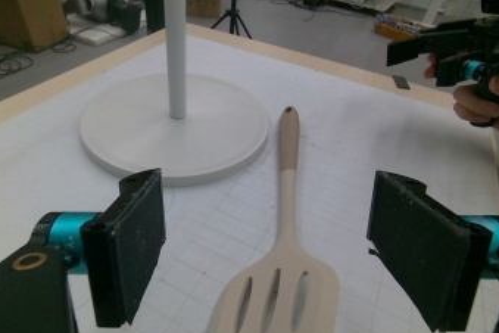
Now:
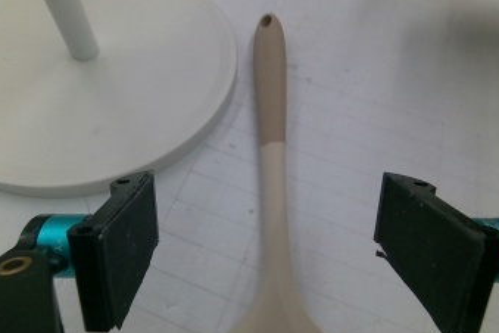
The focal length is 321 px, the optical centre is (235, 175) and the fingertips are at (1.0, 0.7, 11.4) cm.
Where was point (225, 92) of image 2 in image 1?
[260, 143]
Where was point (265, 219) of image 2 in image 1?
[281, 210]
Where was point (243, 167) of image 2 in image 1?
[269, 184]
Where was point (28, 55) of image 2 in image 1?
[145, 113]
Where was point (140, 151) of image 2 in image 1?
[203, 168]
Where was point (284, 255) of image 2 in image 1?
[292, 230]
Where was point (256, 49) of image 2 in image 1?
[281, 124]
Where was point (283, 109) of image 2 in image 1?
[296, 155]
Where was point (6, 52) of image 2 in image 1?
[133, 111]
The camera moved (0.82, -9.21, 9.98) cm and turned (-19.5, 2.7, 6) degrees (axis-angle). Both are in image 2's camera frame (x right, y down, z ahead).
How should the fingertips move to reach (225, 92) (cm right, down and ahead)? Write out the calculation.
Same point in image 1: (260, 143)
Lens distortion: small
Corrected for the turn = (260, 143) rotated by (19.5, -2.7, -6) degrees = (236, 22)
Parallax in y = 22 - 92 = -70 px
Pixels from centre = 22 - 175 = -153 px
Depth = (focal length * move down - pixels from centre * move ahead) / parallax = (321 * (-9.21) - (-153) * 9.98) / (-70) = (-2956.41 - (-1526.94)) / (-70) = -1429.47 / (-70) = 20.4 cm
Right of the camera = (x - centre x) * depth / focal length = (225 - 235) * 20.4 / 321 = -0.6 cm
Down from the camera = (y - centre y) * depth / focal length = (92 - 175) * 20.4 / 321 = -5.3 cm
From the fingertips = (right, down, depth) - fingertips = (-0.6, -5.3, 20.4) - (1.0, 0.7, 11.4) = (-1.6, -6.0, 9.0) cm
Between the fingers? no
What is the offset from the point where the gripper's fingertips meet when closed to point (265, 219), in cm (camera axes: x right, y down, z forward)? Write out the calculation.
Same point in image 1: (281, 210)
Lens distortion: small
Corrected for the turn = (281, 210) rotated by (19.5, -2.7, -6) degrees = (264, 95)
Parallax in y = 95 - 219 = -124 px
Pixels from centre = 95 - 175 = -80 px
Depth = (focal length * move down - pixels from centre * move ahead) / parallax = (321 * (-9.21) - (-80) * 9.98) / (-124) = (-2956.41 - (-798.4)) / (-124) = -2158.01 / (-124) = 17.4 cm
Right of the camera = (x - centre x) * depth / focal length = (265 - 235) * 17.4 / 321 = 1.6 cm
Down from the camera = (y - centre y) * depth / focal length = (219 - 175) * 17.4 / 321 = 2.4 cm
From the fingertips = (right, down, depth) - fingertips = (1.6, 2.4, 17.4) - (1.0, 0.7, 11.4) = (0.6, 1.7, 6.0) cm
Between the fingers? no
